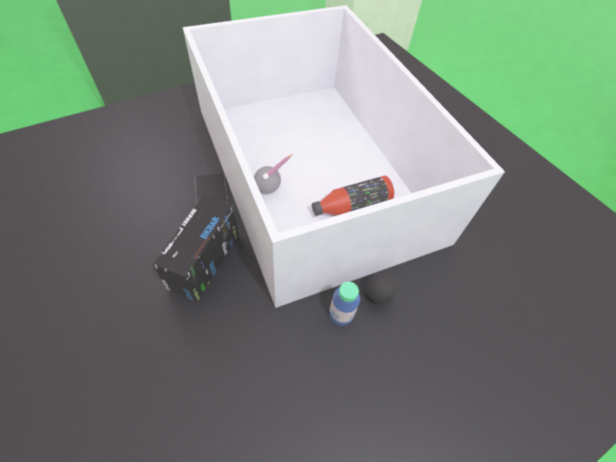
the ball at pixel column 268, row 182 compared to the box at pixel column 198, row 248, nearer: box
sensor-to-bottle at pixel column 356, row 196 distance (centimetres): 76.4
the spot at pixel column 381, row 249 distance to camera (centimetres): 65.1
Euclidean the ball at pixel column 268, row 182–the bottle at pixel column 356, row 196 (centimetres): 18.9
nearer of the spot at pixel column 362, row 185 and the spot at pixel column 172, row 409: spot at pixel column 172, row 409
